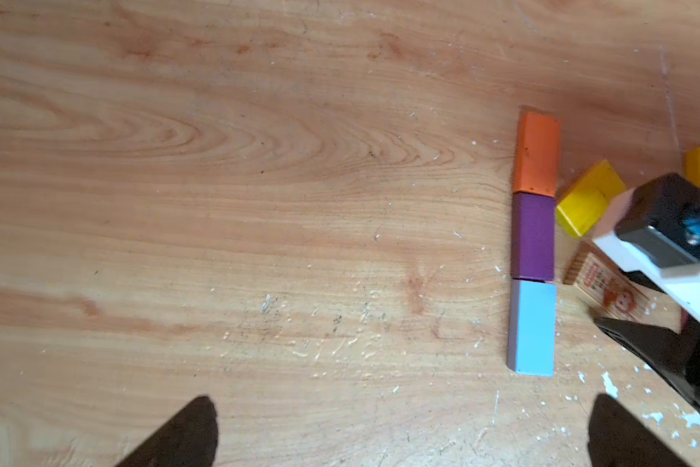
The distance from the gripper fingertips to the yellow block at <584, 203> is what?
24.5cm
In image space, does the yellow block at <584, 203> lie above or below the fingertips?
above
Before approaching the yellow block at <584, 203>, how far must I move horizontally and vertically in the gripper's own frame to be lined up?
14.2cm right, then 4.2cm down
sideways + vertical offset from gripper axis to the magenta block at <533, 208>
9.9cm right, then 4.1cm down
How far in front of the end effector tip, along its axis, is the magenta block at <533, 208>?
18.7cm
